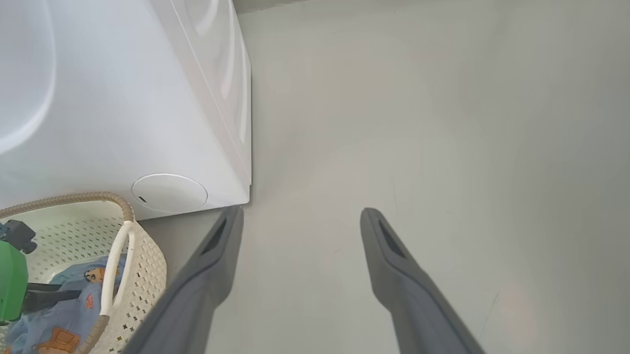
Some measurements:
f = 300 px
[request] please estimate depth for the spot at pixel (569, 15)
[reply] 71.9 centimeters
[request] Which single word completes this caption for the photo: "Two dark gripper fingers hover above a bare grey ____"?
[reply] Floor
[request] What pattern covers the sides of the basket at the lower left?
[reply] The basket's sides are covered with rows of small holes.
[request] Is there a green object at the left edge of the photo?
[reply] Yes, part of a green object can be seen at the left edge.
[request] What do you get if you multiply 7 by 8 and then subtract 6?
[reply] Multiplying 7 by 8 and subtracting 6 gives 50.
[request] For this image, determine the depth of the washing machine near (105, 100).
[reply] 28.2 centimeters
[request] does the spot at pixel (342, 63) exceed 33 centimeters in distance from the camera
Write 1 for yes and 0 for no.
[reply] 1
